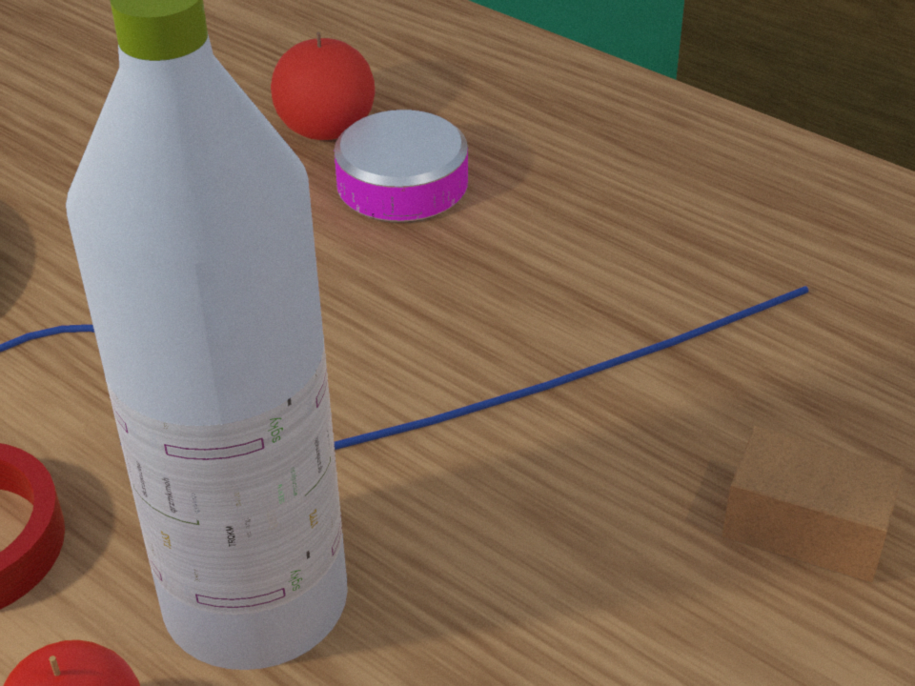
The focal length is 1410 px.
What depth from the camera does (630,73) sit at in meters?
1.03

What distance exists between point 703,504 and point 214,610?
25.2cm

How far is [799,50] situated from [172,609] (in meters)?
2.00

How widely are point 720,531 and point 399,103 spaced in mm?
434

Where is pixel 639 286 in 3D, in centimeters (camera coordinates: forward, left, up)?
(84.2, -10.8, 3.4)

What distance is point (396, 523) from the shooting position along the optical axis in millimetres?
704

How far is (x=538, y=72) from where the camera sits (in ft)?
3.37

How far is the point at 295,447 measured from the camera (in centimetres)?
56.5

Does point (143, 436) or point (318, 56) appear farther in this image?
point (318, 56)

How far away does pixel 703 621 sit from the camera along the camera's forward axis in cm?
65.6

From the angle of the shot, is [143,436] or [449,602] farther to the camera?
[449,602]

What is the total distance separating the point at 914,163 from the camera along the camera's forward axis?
2.36m

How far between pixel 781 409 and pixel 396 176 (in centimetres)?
27.5

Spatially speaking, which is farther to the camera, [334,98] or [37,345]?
[334,98]

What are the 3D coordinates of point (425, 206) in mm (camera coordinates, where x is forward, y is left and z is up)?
(882, 20, 85)

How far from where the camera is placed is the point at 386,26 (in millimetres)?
1082

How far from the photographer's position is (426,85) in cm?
101.7
